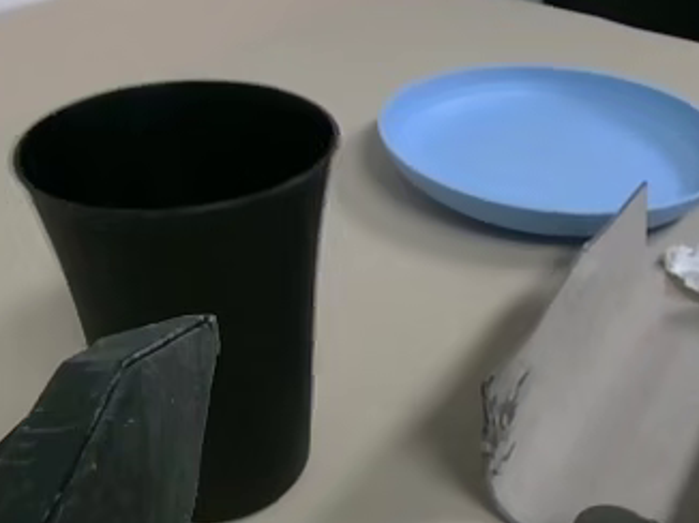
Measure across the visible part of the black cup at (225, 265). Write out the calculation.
True size ≈ 12.6 cm
Opposite edges: (149, 85), (308, 458)
Apparent size = √((308 - 149)² + (458 - 85)²) = 405 px
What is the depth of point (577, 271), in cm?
30.3
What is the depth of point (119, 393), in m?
0.07
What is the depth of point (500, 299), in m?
0.36
